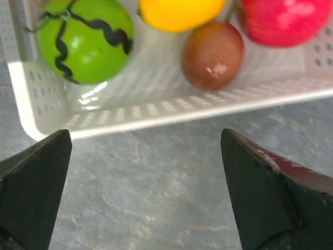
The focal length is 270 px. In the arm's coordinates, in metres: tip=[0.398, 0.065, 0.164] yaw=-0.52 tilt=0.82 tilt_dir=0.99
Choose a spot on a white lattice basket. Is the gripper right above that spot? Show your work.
White lattice basket: at (200, 111)
Spot straight below the gripper: (139, 118)
Error right in the picture ≈ 0.048 m
Error up in the picture ≈ 0.006 m
Picture right, in the arm's axes = (cos(yaw), sin(yaw)) = (cos(-0.52), sin(-0.52)) = (0.868, -0.497)
Picture up, in the arm's axes = (-sin(yaw), cos(yaw)) = (0.497, 0.868)
Move = error right × picture right + error up × picture up = 0.048 × (0.868, -0.497) + 0.006 × (0.497, 0.868) = (0.045, -0.019) m
New position = tip + move = (0.398, 0.065) + (0.045, -0.019) = (0.443, 0.046) m
Length of the move = √(0.045² + (-0.019)²) = 0.049 m
Lined up (within 0.02 m)? 0.049 ≥ 0.02, so no
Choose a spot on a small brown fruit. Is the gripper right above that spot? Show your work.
Small brown fruit: at (213, 55)
Spot straight below the gripper: (139, 118)
Error right in the picture ≈ 0.066 m
Error up in the picture ≈ 0.053 m
Picture right, in the arm's axes = (cos(yaw), sin(yaw)) = (cos(-0.52), sin(-0.52)) = (0.868, -0.497)
Picture up, in the arm's axes = (-sin(yaw), cos(yaw)) = (0.497, 0.868)
Move = error right × picture right + error up × picture up = 0.066 × (0.868, -0.497) + 0.053 × (0.497, 0.868) = (0.084, 0.013) m
New position = tip + move = (0.398, 0.065) + (0.084, 0.013) = (0.482, 0.078) m
Length of the move = √(0.084² + 0.013²) = 0.085 m
Lined up (within 0.02 m)? 0.085 ≥ 0.02, so no
